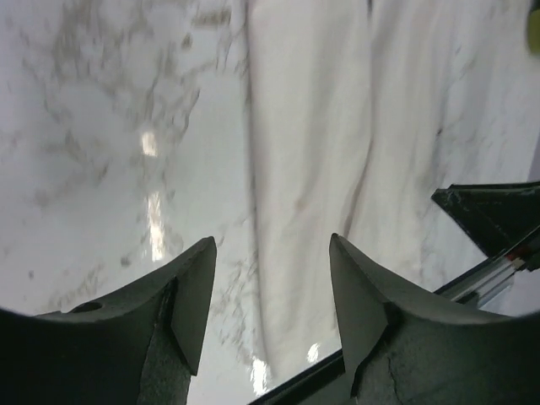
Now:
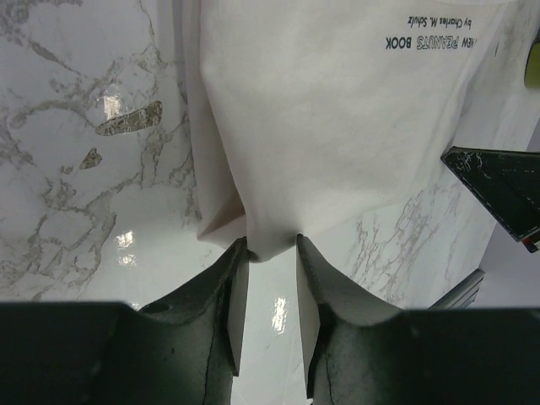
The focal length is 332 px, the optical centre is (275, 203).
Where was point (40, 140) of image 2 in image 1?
[159, 20]
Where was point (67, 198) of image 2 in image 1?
[171, 67]
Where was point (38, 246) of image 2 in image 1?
[151, 100]
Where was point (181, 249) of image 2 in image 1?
[242, 132]
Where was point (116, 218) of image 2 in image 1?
[199, 91]
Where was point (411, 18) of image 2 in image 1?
out of view
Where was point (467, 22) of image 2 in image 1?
out of view
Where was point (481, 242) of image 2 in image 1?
hidden
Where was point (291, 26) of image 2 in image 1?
out of view
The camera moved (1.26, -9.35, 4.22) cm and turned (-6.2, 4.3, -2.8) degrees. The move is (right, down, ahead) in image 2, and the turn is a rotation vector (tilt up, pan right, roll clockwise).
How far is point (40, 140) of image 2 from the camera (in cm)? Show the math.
In image 1: (159, 20)
Lens distortion: small
Without the rotation = (159, 20) rotated by (6.2, -4.3, 2.8) degrees = (132, -44)
Shift in y = -44 - 140 = -184 px
Pixels from centre = -44 - 203 = -247 px
Depth = (focal length * move down - pixels from centre * move ahead) / shift = (332 * (-9.35) - (-247) * 4.22) / (-184) = (-3104.2 - (-1042.34)) / (-184) = -2061.86 / (-184) = 11.2 cm
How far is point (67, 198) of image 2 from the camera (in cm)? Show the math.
In image 1: (171, 67)
Lens distortion: small
Without the rotation = (171, 67) rotated by (6.2, -4.3, 2.8) degrees = (145, 12)
Shift in y = 12 - 198 = -186 px
Pixels from centre = 12 - 203 = -191 px
Depth = (focal length * move down - pixels from centre * move ahead) / shift = (332 * (-9.35) - (-191) * 4.22) / (-186) = (-3104.2 - (-806.02)) / (-186) = -2298.18 / (-186) = 12.4 cm
